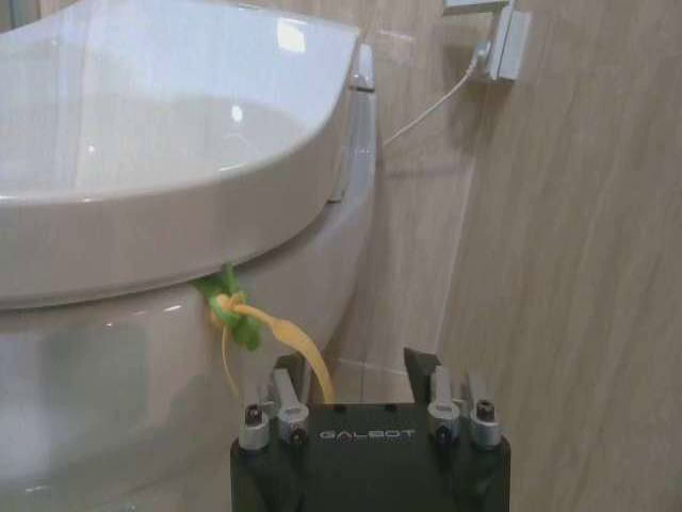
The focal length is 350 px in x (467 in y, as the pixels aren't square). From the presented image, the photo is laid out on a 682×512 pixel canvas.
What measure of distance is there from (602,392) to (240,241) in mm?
353

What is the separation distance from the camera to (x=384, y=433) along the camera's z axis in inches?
4.79

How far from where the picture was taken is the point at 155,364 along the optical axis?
0.189 m

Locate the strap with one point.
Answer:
[250, 325]

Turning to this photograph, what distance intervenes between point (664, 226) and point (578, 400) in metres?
0.153

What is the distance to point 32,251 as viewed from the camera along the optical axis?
14.2 cm

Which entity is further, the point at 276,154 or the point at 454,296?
the point at 454,296

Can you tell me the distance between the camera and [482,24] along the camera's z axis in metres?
0.738

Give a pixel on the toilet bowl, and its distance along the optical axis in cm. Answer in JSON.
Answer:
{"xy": [129, 405], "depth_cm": 18.7}

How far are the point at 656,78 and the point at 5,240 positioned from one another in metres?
0.484

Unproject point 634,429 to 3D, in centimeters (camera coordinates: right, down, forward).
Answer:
(24.9, 10.7, 29.2)

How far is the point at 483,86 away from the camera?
2.499ft

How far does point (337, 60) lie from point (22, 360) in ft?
1.135

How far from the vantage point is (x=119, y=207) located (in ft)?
0.523

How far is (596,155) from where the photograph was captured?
0.389 meters

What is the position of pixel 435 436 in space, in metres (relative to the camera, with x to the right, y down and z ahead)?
(0.032, 0.045, 0.120)

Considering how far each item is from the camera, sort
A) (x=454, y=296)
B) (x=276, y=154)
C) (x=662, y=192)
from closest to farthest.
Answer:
1. (x=276, y=154)
2. (x=662, y=192)
3. (x=454, y=296)

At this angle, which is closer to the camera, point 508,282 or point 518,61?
point 508,282

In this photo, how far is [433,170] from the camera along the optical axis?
806 millimetres
